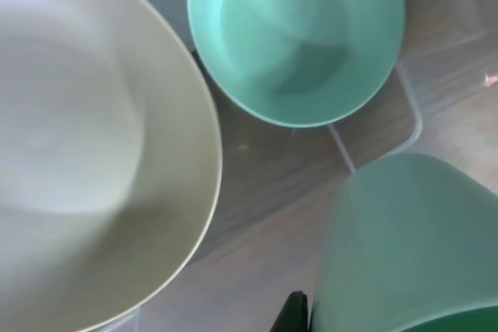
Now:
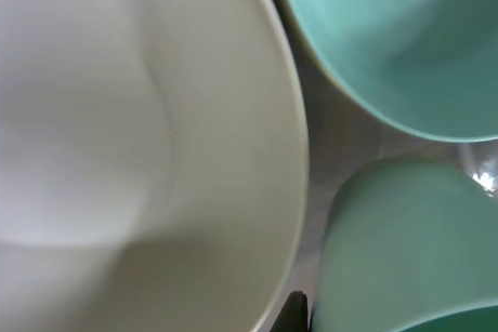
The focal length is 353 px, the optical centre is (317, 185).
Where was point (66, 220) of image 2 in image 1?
[76, 197]
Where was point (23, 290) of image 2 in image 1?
[46, 245]
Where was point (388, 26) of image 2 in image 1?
[271, 70]
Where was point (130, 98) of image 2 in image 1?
[120, 117]
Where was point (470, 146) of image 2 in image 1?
[345, 143]
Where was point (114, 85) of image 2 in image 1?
[110, 110]
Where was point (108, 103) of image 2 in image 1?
[107, 121]
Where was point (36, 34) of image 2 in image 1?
[66, 83]
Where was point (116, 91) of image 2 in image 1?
[112, 113]
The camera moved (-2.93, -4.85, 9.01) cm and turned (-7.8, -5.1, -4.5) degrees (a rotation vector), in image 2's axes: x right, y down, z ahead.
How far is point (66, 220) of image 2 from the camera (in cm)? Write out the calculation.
Match in image 1: (76, 197)
Lens distortion: small
Without the rotation = (76, 197) rotated by (7.8, 5.1, 4.5) degrees = (120, 133)
Parallax in y = 133 - 220 = -87 px
Pixels from centre = 133 - 185 = -52 px
Depth = (focal length × move down - pixels from centre × move ahead) / parallax = (353 × (-4.85) - (-52) × 9.01) / (-87) = (-1712.05 - (-468.52)) / (-87) = -1243.53 / (-87) = 14.3 cm
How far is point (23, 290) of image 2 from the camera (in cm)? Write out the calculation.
Match in image 1: (46, 245)
Lens distortion: small
Without the rotation = (46, 245) rotated by (7.8, 5.1, 4.5) degrees = (93, 176)
Parallax in y = 176 - 290 = -114 px
Pixels from centre = 176 - 185 = -9 px
Depth = (focal length × move down - pixels from centre × move ahead) / parallax = (353 × (-4.85) - (-9) × 9.01) / (-114) = (-1712.05 - (-81.09)) / (-114) = -1630.96 / (-114) = 14.3 cm
